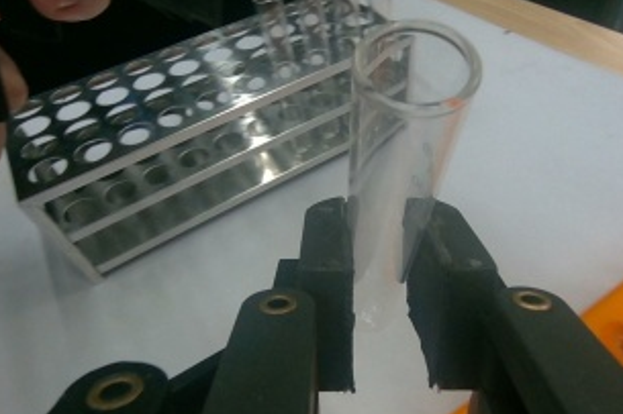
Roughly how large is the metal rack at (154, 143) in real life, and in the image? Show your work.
Real span ~ 20.7 cm
Edges: (26, 209), (354, 39)
Span in the image = sqrt((354 - 26)**2 + (209 - 39)**2) = 369 px
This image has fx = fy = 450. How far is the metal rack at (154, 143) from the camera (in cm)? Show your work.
Depth = focal length * real span / span in the image = 450 * 20.7 / 369 = 25.2 cm
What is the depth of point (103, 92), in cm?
26.9
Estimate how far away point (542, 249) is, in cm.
25.3
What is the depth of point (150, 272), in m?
0.270
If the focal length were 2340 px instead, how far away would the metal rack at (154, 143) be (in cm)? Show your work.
Depth = focal length * real span / span in the image = 2340 * 20.7 / 369 = 131.3 cm
